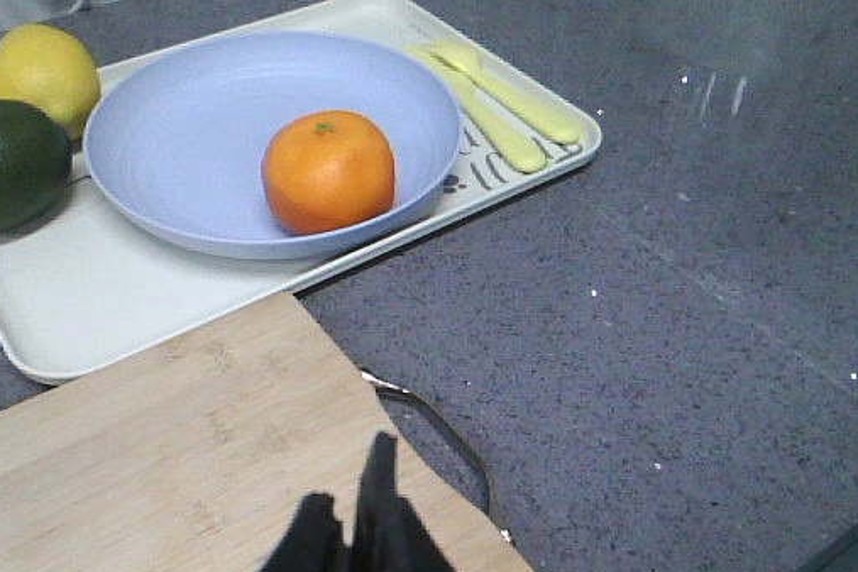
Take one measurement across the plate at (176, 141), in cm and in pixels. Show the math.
True span ≈ 21.7 cm
Edge pixels: (85, 153), (459, 137)
Span in pixels = √((459 − 85)² + (153 − 137)²) = 374 px
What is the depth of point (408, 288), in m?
0.449
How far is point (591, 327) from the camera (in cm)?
42.8
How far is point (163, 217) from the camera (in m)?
0.487
